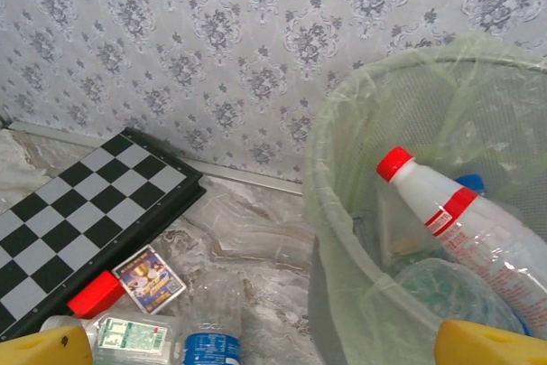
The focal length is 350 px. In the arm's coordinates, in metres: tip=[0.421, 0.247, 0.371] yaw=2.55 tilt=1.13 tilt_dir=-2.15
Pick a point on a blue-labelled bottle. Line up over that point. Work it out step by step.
Blue-labelled bottle: at (210, 356)
Where the gripper would land: below the image
Gap right in the image ≈ -0.059 m
Gap up in the image ≈ 0.079 m
Image right, in the arm's axes = (cos(yaw), sin(yaw)) = (cos(2.55), sin(2.55)) = (-0.830, 0.558)
Image up, in the arm's axes = (-sin(yaw), cos(yaw)) = (-0.558, -0.830)
Move = gap right × image right + gap up × image up = -0.059 × (-0.830, 0.558) + 0.079 × (-0.558, -0.830) = (0.005, -0.098) m
New position = tip + move = (0.421, 0.247) + (0.005, -0.098) = (0.426, 0.149) m
Distance to move = √(0.005² + (-0.098)²) = 0.098 m
Lined up to begin with (within 0.02 m)? 0.098 ≥ 0.02, so no
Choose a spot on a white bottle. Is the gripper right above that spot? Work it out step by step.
White bottle: at (457, 225)
Where the gripper would land: below the image
Gap right in the image ≈ 0.147 m
Gap up in the image ≈ 0.125 m
Image right, in the arm's axes = (cos(yaw), sin(yaw)) = (cos(2.55), sin(2.55)) = (-0.830, 0.558)
Image up, in the arm's axes = (-sin(yaw), cos(yaw)) = (-0.558, -0.830)
Move = gap right × image right + gap up × image up = 0.147 × (-0.830, 0.558) + 0.125 × (-0.558, -0.830) = (-0.192, -0.022) m
New position = tip + move = (0.421, 0.247) + (-0.192, -0.022) = (0.229, 0.225) m
Distance to move = √((-0.192)² + (-0.022)²) = 0.193 m
Lined up (within 0.02 m)? 0.193 ≥ 0.02, so no
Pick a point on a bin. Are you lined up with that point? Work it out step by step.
Bin: at (330, 171)
Where the gripper would land: below the image
Gap right in the image ≈ 0.043 m
Gap up in the image ≈ 0.124 m
Image right, in the arm's axes = (cos(yaw), sin(yaw)) = (cos(2.55), sin(2.55)) = (-0.830, 0.558)
Image up, in the arm's axes = (-sin(yaw), cos(yaw)) = (-0.558, -0.830)
Move = gap right × image right + gap up × image up = 0.043 × (-0.830, 0.558) + 0.124 × (-0.558, -0.830) = (-0.105, -0.079) m
New position = tip + move = (0.421, 0.247) + (-0.105, -0.079) = (0.316, 0.168) m
Distance to move = √((-0.105)² + (-0.079)²) = 0.131 m
Lined up (within 0.02 m)? 0.131 ≥ 0.02, so no
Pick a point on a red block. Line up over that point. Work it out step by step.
Red block: at (96, 295)
Where the gripper would land: below the image
Gap right in the image ≈ -0.211 m
Gap up in the image ≈ 0.160 m
Image right, in the arm's axes = (cos(yaw), sin(yaw)) = (cos(2.55), sin(2.55)) = (-0.830, 0.558)
Image up, in the arm's axes = (-sin(yaw), cos(yaw)) = (-0.558, -0.830)
Move = gap right × image right + gap up × image up = -0.211 × (-0.830, 0.558) + 0.160 × (-0.558, -0.830) = (0.086, -0.251) m
New position = tip + move = (0.421, 0.247) + (0.086, -0.251) = (0.507, -0.004) m
Distance to move = √(0.086² + (-0.251)²) = 0.265 m
Lined up to begin with (within 0.02 m)? 0.265 ≥ 0.02, so no
